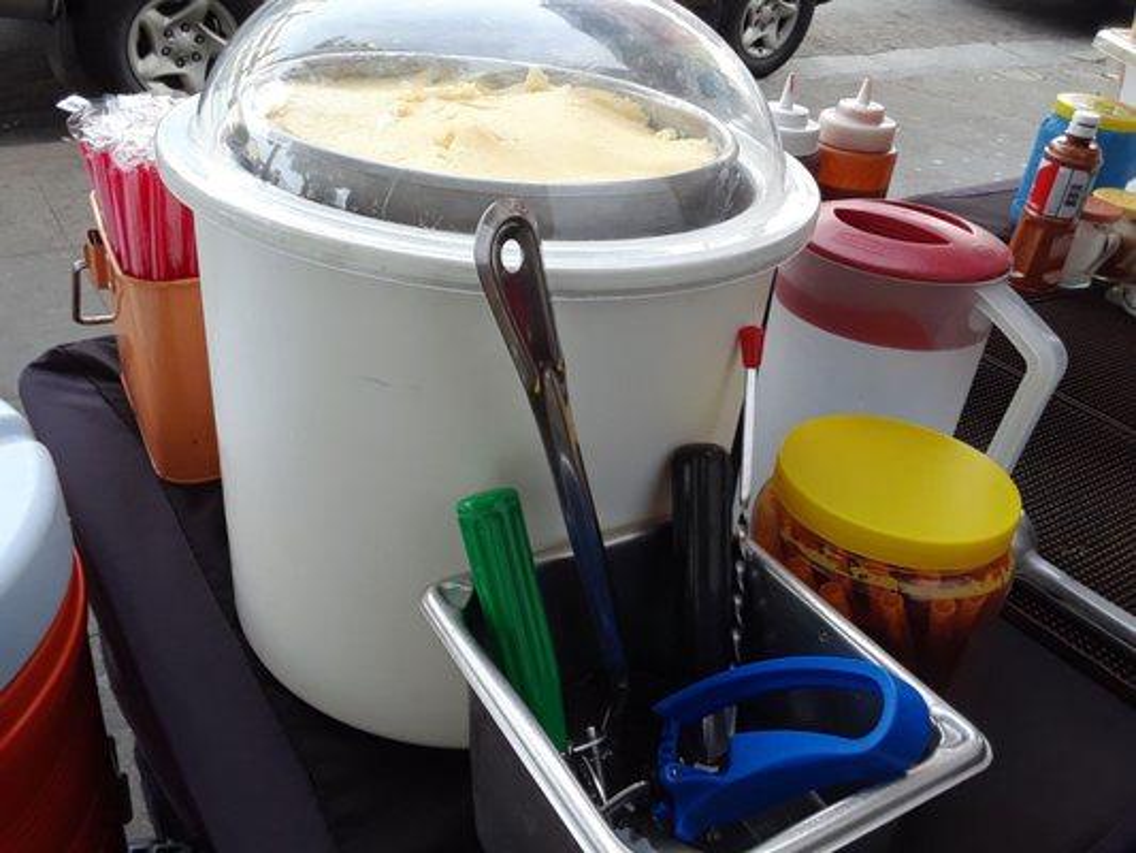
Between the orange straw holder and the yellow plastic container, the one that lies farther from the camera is the orange straw holder.
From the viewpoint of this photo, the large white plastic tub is 768mm away.
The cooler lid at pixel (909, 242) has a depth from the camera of 985mm.
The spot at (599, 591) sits 787mm from the camera.
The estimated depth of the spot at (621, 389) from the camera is 785mm.
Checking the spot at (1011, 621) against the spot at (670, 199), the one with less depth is the spot at (670, 199).
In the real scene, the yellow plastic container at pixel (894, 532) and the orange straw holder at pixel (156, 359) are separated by 487mm, point to point.
